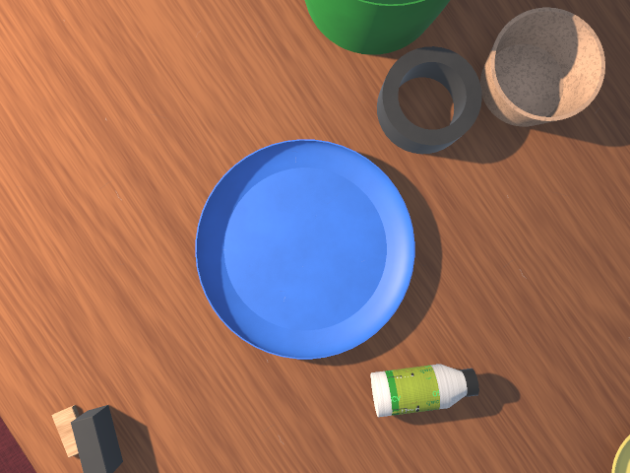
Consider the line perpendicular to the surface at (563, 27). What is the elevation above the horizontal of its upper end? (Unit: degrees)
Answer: 9
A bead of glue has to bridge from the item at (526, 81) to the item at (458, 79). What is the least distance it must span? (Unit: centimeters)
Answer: 1.0
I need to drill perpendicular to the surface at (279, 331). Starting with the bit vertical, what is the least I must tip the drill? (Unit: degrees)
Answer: 21
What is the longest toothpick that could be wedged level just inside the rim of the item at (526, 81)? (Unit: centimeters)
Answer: 11.6
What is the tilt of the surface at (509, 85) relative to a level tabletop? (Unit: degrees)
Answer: 0
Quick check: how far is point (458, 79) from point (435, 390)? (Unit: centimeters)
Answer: 34.6
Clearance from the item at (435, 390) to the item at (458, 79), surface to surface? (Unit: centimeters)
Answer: 24.5
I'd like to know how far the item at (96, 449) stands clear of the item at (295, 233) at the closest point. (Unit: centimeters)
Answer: 17.0
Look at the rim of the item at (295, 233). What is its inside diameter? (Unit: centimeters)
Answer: 24.8
